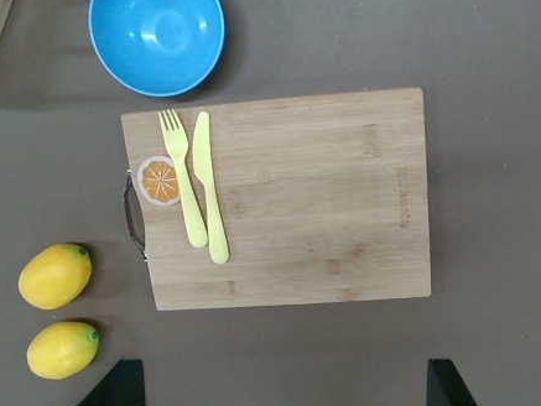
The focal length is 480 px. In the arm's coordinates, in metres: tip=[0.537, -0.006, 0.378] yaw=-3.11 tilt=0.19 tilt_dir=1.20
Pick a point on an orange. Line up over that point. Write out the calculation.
Orange: at (157, 183)
Spot straight below the gripper: (333, 155)
Gap right in the picture ≈ -0.198 m
Gap up in the picture ≈ -0.030 m
Picture right, in the arm's axes = (cos(yaw), sin(yaw)) = (cos(-3.11), sin(-3.11)) = (-1.000, -0.032)
Picture up, in the arm's axes = (-sin(yaw), cos(yaw)) = (0.032, -1.000)
Move = gap right × picture right + gap up × picture up = -0.198 × (-1.000, -0.032) + (-0.030) × (0.032, -1.000) = (0.197, 0.036) m
New position = tip + move = (0.537, -0.006) + (0.197, 0.036) = (0.734, 0.030) m
Length of the move = √(0.197² + 0.036²) = 0.200 m
Lined up before moving (within 0.02 m)? 0.200 ≥ 0.02, so no
